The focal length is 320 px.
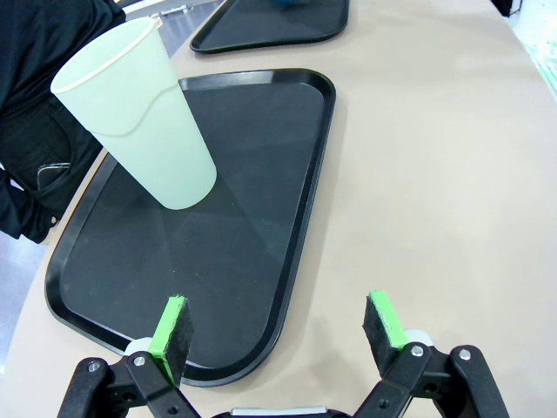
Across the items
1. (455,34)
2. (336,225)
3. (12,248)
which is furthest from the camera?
(12,248)

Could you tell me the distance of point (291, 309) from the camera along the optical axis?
0.704 feet

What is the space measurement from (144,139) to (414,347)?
205mm

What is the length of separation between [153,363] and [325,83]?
32.1 cm

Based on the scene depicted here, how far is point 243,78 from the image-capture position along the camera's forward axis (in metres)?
0.372

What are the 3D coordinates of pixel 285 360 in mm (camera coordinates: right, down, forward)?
(5, 98, 196)

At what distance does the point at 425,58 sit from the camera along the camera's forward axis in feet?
1.122

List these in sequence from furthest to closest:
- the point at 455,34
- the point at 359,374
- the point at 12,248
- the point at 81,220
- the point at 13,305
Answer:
the point at 12,248
the point at 13,305
the point at 455,34
the point at 81,220
the point at 359,374

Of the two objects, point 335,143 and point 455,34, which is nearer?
point 335,143

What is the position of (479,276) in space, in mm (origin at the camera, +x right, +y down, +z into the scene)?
(146, 45, 194)

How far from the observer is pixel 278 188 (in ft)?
0.892

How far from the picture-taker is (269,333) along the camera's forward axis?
205mm

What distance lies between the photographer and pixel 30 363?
228mm

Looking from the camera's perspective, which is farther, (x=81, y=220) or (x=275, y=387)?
(x=81, y=220)

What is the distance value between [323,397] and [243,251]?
12.5 cm

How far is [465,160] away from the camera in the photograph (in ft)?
0.816

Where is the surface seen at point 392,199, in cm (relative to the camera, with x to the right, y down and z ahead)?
(9.3, -1.2, 24.5)

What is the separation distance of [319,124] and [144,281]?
0.222 m

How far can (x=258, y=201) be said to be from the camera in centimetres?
26.8

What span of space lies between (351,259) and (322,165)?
0.309 feet

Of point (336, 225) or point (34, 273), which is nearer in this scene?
point (336, 225)

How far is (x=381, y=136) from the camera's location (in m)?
0.284
